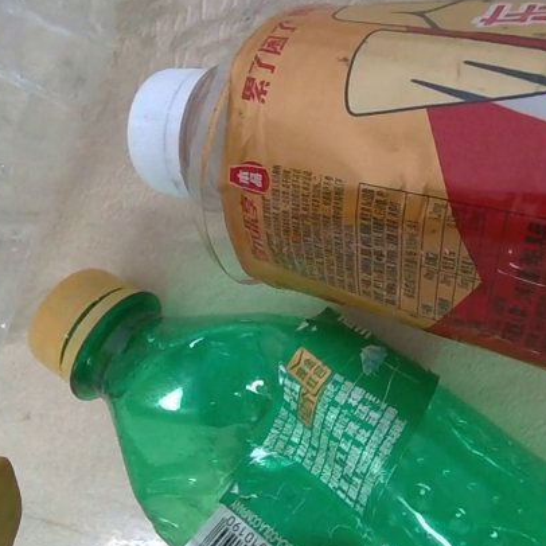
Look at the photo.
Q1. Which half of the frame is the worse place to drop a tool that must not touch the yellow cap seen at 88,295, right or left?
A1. Left

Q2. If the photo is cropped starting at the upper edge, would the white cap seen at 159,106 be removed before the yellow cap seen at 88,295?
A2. Yes

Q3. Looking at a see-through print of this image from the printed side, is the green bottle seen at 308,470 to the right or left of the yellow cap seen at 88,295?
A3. Right

